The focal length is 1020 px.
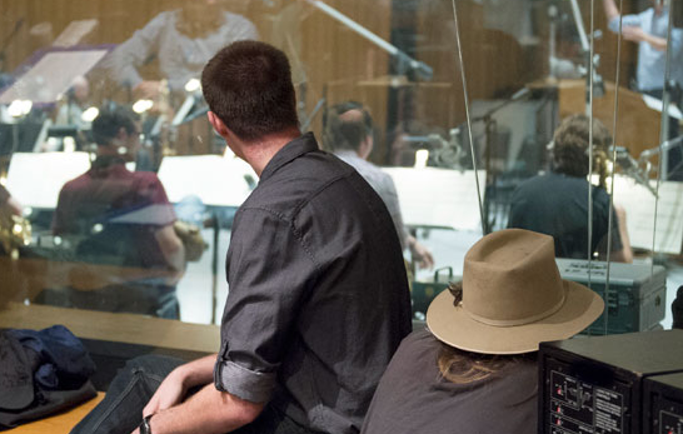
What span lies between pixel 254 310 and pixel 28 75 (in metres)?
2.31

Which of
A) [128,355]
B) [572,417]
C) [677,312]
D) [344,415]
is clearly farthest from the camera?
[128,355]

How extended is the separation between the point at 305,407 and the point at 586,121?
167 cm

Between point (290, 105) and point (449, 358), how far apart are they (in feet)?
2.45

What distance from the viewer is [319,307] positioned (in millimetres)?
2190

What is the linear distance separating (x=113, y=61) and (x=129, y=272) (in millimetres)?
837

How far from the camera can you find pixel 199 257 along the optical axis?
4.00 meters

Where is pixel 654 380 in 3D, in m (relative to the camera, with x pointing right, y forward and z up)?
(0.49, 1.61, -0.26)

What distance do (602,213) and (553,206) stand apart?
253 millimetres

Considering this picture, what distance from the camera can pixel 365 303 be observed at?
2.20m

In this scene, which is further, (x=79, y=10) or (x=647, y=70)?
(x=79, y=10)

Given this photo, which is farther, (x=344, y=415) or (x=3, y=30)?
(x=3, y=30)

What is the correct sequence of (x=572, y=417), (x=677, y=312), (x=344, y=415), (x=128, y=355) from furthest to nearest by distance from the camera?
1. (x=128, y=355)
2. (x=677, y=312)
3. (x=344, y=415)
4. (x=572, y=417)

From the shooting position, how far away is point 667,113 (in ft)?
10.4

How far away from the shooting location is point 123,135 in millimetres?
3989

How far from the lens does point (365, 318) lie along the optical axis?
2209 millimetres

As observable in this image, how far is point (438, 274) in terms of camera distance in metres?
3.80

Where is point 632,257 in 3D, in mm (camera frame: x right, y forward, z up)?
(911, 3219, -125)

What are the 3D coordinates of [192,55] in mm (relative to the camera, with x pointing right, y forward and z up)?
(-580, 3915, 626)

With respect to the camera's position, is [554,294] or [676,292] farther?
[676,292]

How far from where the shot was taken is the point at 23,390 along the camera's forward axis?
292 centimetres

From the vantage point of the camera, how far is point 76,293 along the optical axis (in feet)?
13.4

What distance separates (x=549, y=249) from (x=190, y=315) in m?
2.24
